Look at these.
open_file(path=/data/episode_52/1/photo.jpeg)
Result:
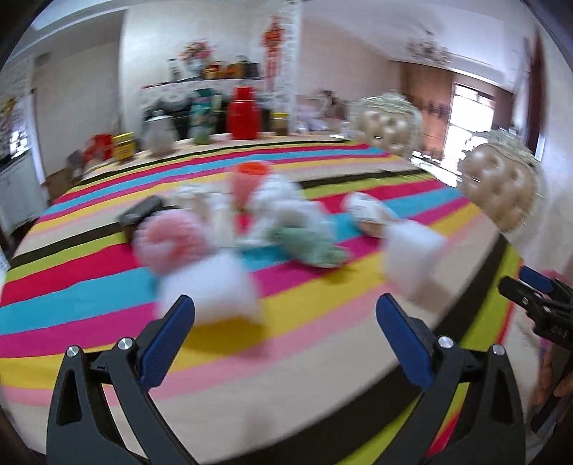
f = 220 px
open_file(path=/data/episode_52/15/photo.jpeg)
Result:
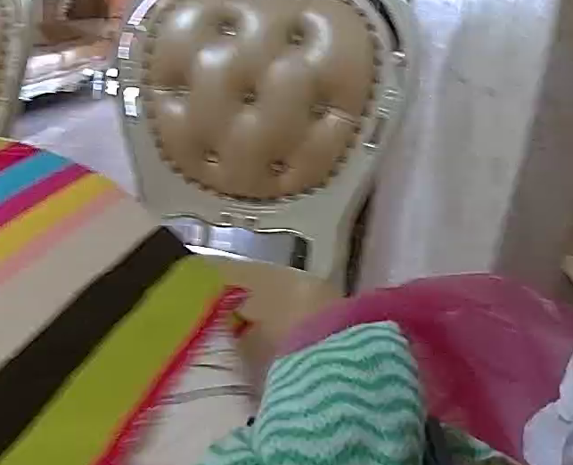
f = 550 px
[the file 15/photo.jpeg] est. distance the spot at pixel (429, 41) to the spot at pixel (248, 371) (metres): 0.809
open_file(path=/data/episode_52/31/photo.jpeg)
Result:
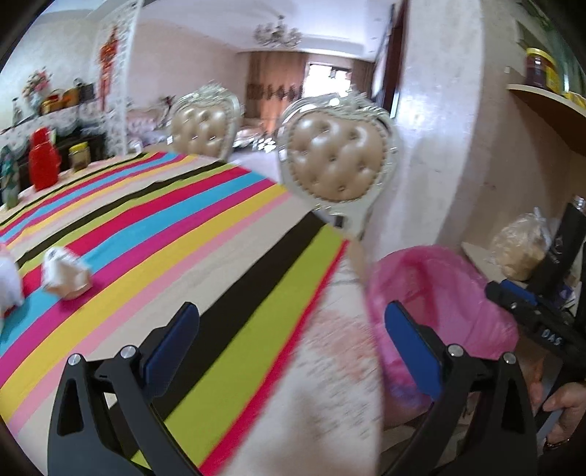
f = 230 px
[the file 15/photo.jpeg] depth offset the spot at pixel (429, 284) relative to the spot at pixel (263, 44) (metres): -0.583
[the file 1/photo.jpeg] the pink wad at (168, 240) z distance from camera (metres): 0.204
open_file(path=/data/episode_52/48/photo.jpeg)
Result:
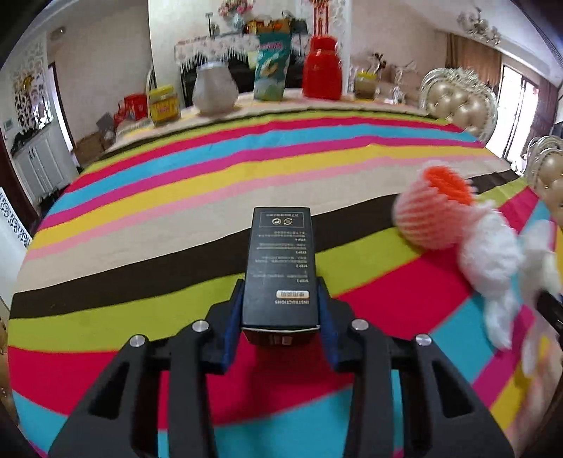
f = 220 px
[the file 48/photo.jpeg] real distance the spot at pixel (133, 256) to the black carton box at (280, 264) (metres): 0.165
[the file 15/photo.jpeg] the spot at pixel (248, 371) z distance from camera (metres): 0.299
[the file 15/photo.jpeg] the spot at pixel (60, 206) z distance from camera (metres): 0.477
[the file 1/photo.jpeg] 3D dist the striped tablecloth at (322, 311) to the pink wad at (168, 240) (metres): 0.173
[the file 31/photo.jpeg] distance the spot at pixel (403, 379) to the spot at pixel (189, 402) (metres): 0.193
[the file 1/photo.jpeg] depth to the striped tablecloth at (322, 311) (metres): 0.210
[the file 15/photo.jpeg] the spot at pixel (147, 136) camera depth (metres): 0.995
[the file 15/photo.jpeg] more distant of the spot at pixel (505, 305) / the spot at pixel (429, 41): spot at pixel (429, 41)
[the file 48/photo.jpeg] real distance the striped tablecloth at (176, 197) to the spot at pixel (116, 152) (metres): 0.342
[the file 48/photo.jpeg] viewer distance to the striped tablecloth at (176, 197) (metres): 0.247
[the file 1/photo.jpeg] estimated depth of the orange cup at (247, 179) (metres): 0.333
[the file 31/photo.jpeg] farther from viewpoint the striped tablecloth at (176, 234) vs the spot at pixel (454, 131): spot at pixel (454, 131)
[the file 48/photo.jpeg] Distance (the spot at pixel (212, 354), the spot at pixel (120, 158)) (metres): 0.488
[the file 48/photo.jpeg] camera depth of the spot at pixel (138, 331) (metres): 0.131
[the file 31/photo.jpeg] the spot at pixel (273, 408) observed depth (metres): 0.142
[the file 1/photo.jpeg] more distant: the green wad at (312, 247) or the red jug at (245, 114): red jug
